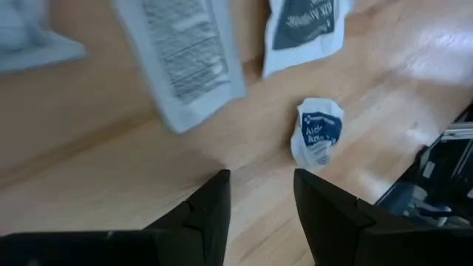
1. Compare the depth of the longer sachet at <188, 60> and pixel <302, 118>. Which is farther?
The more distant is pixel <302, 118>.
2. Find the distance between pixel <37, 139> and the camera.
6.0 centimetres, roughly.
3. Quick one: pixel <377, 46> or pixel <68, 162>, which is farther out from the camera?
Pixel <377, 46> is further away.
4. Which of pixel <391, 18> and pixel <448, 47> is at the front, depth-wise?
It's pixel <391, 18>.
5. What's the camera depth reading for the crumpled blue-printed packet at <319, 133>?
I'd say 12.9 centimetres.
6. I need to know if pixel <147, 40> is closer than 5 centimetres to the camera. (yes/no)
no
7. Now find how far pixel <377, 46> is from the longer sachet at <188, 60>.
It's about 12.5 centimetres.
